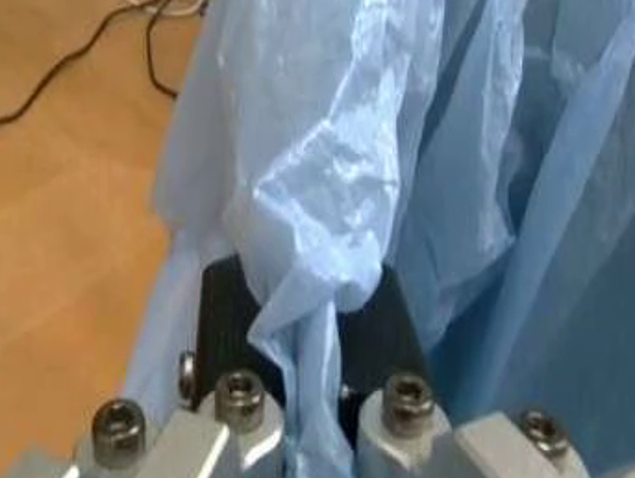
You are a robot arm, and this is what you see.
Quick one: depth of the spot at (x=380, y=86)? 114 mm
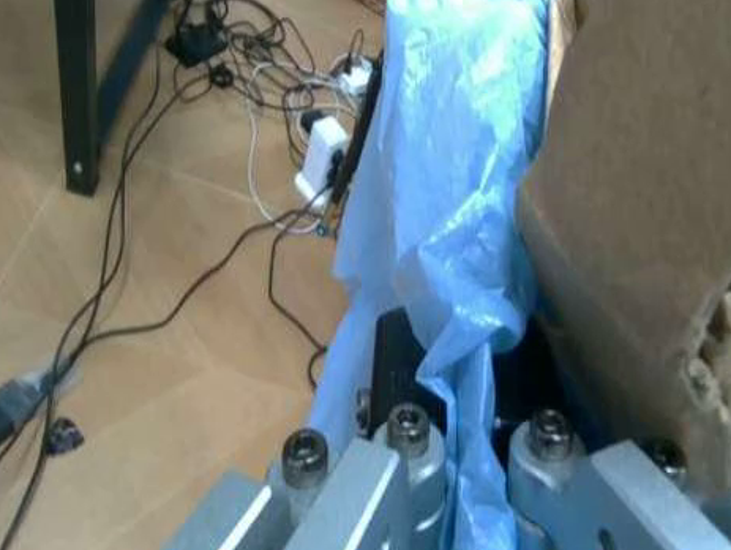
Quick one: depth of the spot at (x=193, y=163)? 1347 mm
